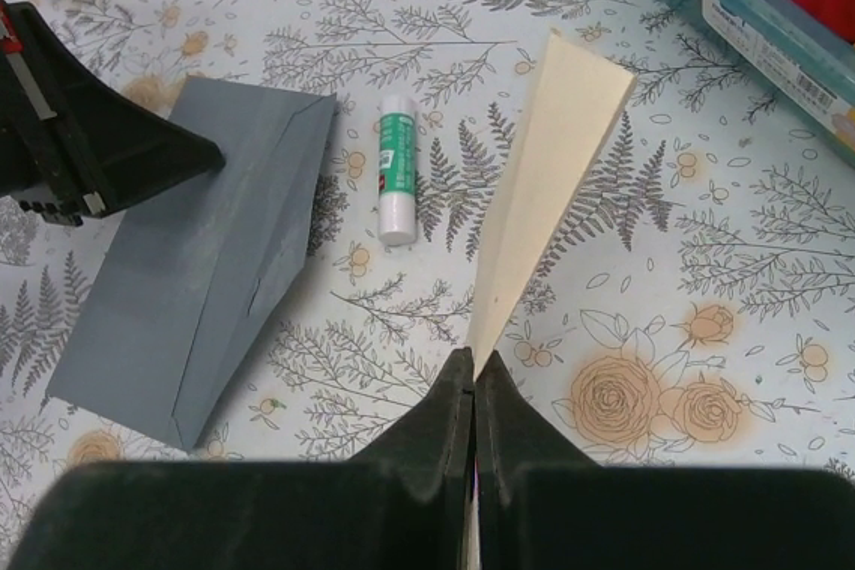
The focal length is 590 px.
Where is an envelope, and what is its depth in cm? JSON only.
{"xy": [205, 257], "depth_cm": 34.9}
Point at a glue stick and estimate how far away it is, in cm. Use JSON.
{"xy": [398, 110], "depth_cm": 32.2}
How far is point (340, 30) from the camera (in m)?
0.372
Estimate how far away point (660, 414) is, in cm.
26.5
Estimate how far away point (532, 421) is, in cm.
9.9
